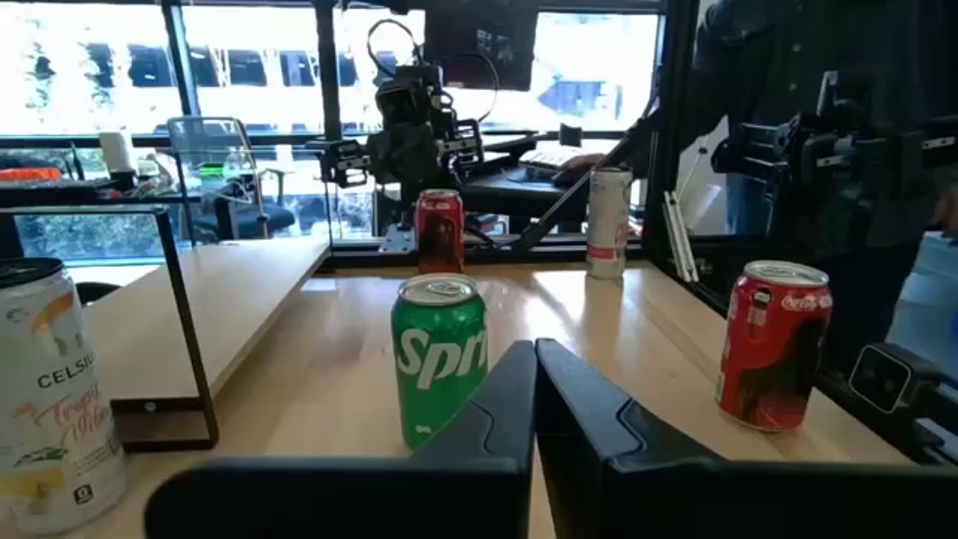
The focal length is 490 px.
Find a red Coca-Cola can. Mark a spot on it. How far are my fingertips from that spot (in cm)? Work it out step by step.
Where the fingertips would meet: at (528, 359), depth ≈ 11.0 cm
Red Coca-Cola can: at (780, 306), depth ≈ 34.0 cm
Forward = object depth - fingertip depth = 34.0 - 11.0 = 23.0 cm
Right of the fingertips ≈ 20.0 cm
Down from the fingertips ≈ 0.3 cm
Total distance = √(forward² + right² + down²) = √(23.0² + 20.0² + 0.3²) = 30.5 cm
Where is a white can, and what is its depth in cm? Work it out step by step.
Pixel: (606, 238)
Opposite edges: (603, 278), (612, 167)
Apparent size = √((612 - 603)² + (278 - 167)²) = 111 px
Actual size ≈ 15.7 cm
Depth = focal length · actual size / apparent size = 490 · 15.7 / 111 = 69.3 cm
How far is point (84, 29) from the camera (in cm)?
289.4
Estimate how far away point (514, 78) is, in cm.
129.2
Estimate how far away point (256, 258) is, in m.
0.646
